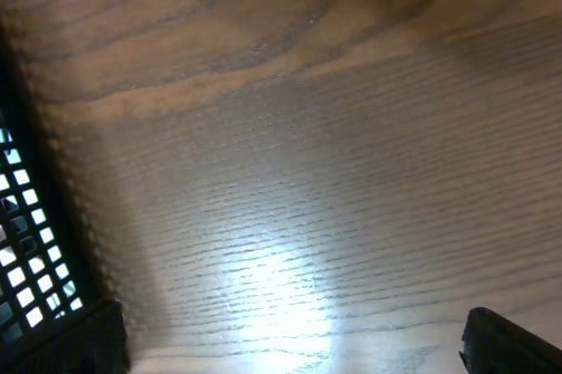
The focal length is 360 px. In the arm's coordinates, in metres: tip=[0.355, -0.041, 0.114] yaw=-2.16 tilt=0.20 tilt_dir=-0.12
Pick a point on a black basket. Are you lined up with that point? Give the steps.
Black basket: pixel (15, 279)
Going straight down, the gripper lands at: (311, 205)
Offset right in the picture ≈ -0.153 m
Offset up in the picture ≈ -0.032 m
Picture right, in the arm's axes = (cos(yaw), sin(yaw)) = (cos(-2.16), sin(-2.16)) = (-0.556, -0.831)
Picture up, in the arm's axes = (-sin(yaw), cos(yaw)) = (0.831, -0.556)
Move = offset right × picture right + offset up × picture up = -0.153 × (-0.556, -0.831) + (-0.032) × (0.831, -0.556) = (0.058, 0.145) m
Target = tip + move = (0.355, -0.041) + (0.058, 0.145) = (0.413, 0.104) m
Distance to move = √(0.058² + 0.145²) = 0.156 m
Lined up (within 0.02 m)? 0.156 ≥ 0.02, so no
